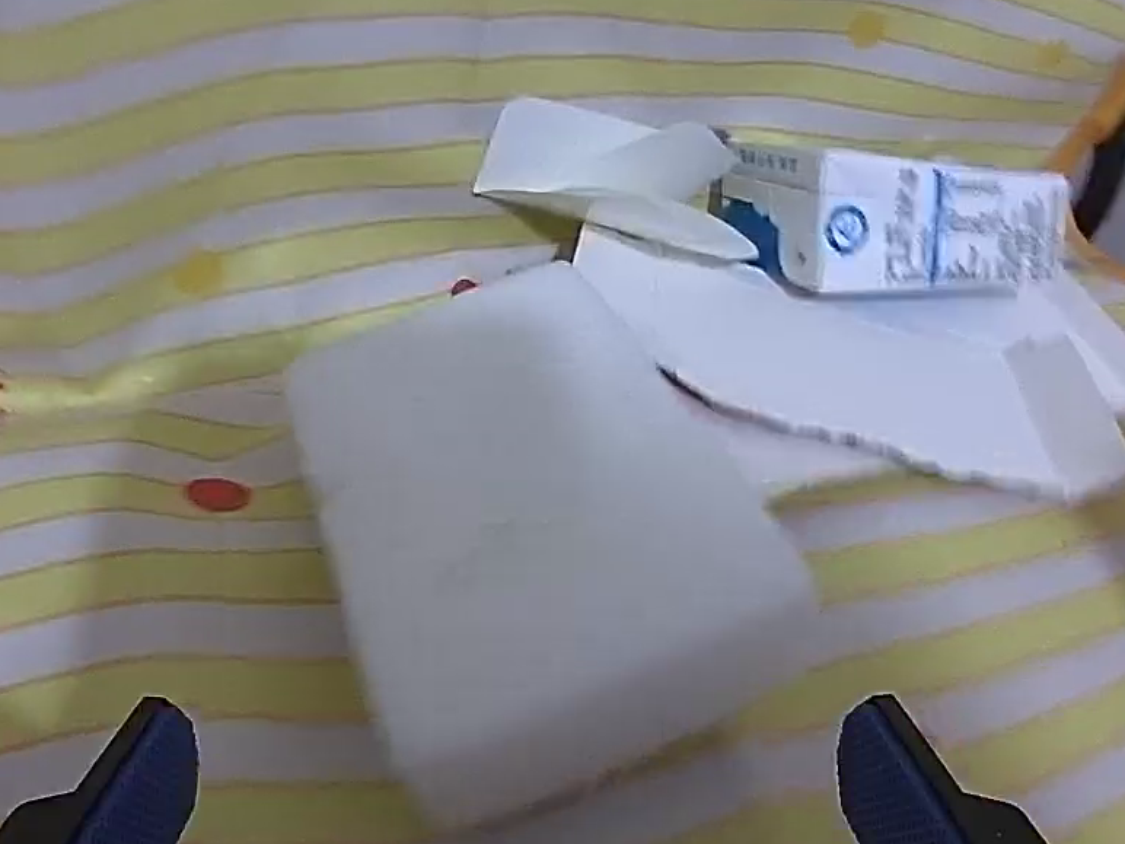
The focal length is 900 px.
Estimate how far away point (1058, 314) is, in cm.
27.4
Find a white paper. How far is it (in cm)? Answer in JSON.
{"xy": [557, 158], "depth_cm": 24.8}
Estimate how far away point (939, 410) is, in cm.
22.9
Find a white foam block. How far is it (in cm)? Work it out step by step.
Position in the image: (564, 579)
Edge pixels: (344, 610), (729, 458)
Span in the image = sqrt((729 - 344)^2 + (610 - 458)^2) = 414 px
True span: about 7.0 cm
Distance from the camera = focal length * true span / span in the image = 900 * 7.0 / 414 = 15.2 cm
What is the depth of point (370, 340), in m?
0.174
